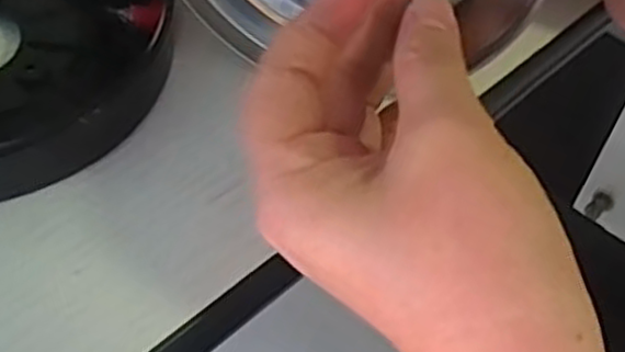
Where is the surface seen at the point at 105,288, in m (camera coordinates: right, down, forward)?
(-0.060, 0.033, 0.226)

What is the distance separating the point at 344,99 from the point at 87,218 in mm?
89

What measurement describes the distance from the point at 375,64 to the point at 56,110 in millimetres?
108

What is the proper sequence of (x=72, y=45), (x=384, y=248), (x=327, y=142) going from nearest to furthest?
1. (x=384, y=248)
2. (x=327, y=142)
3. (x=72, y=45)

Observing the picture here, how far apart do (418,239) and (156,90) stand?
0.136 meters

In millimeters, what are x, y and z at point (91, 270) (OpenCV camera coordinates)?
(-65, 28, 230)

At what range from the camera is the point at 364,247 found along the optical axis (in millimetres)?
176

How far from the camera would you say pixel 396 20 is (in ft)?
0.747

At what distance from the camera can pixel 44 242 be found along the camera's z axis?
234 mm

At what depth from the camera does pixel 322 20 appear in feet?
0.689

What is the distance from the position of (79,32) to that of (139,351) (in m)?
0.123

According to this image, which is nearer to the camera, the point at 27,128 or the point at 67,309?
the point at 67,309

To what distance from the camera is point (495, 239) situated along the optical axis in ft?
0.545

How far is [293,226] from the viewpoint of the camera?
0.186m

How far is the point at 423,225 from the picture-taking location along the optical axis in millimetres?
168

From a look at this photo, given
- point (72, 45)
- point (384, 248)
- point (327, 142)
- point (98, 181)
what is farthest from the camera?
point (72, 45)

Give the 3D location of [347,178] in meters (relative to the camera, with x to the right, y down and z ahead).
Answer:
(0.008, 0.001, 0.185)

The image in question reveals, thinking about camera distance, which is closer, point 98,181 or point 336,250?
point 336,250

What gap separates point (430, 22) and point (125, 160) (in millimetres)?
110

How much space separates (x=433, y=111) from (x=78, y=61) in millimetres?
145

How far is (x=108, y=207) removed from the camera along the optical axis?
9.61 inches

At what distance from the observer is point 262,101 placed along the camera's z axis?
200 millimetres
